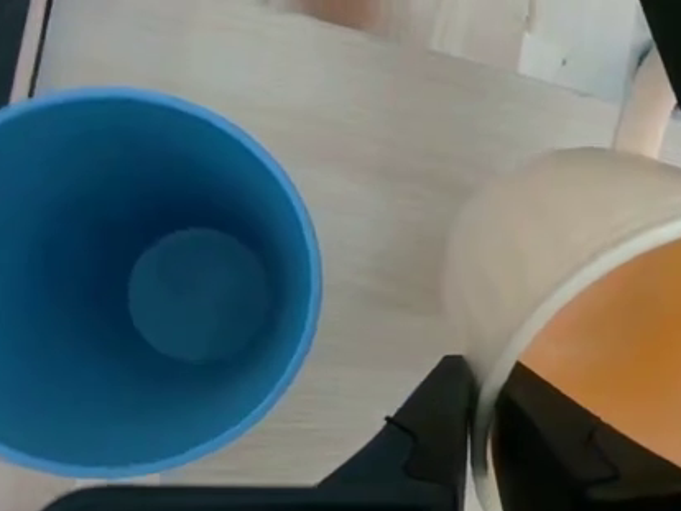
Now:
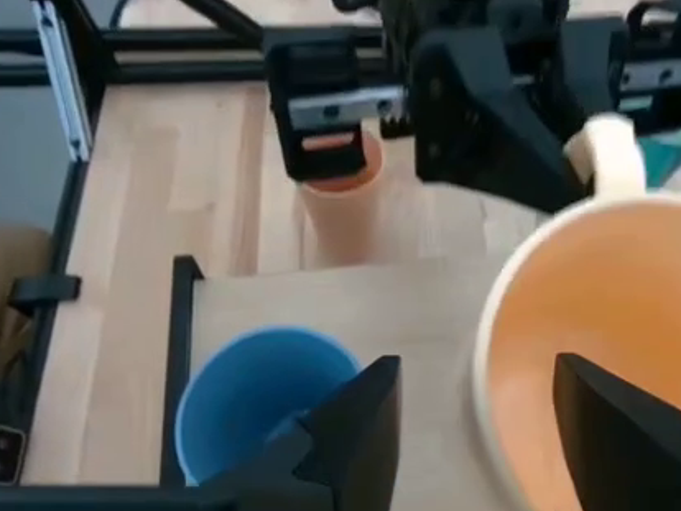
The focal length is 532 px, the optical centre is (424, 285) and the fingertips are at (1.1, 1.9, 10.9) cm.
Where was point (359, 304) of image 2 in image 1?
[329, 86]
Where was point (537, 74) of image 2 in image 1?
out of view
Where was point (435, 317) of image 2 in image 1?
[440, 149]
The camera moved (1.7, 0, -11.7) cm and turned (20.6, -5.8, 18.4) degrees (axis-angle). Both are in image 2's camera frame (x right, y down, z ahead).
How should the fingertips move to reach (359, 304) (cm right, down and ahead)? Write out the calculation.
Match in image 1: (329, 86)
Lens distortion: small, but the point shifts too little to triangulate reliably
Depth by eye ≈ 36.1 cm
Right of the camera = (x - centre x) · depth / focal length = (359 - 424) · 36.1 / 532 = -4.4 cm
Down from the camera = (y - centre y) · depth / focal length = (304 - 285) · 36.1 / 532 = 1.3 cm
From the fingertips = (right, down, depth) - fingertips = (-4.4, 1.3, 36.1) - (1.1, 1.9, 10.9) = (-5.5, -0.6, 25.2) cm
Would closing now pinch that exact spot? no
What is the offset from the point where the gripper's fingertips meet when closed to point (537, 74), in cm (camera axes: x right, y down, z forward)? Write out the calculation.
Match in image 1: out of view, so can't triangulate
Depth by eye ≈ 21.1 cm
Right of the camera = (x - centre x) · depth / focal length = (537 - 424) · 21.1 / 532 = 4.5 cm
Down from the camera = (y - centre y) · depth / focal length = (74 - 285) · 21.1 / 532 = -8.4 cm
From the fingertips = (right, down, depth) - fingertips = (4.5, -8.4, 21.1) - (1.1, 1.9, 10.9) = (3.4, -10.3, 10.2) cm
Would closing now pinch that exact spot? no
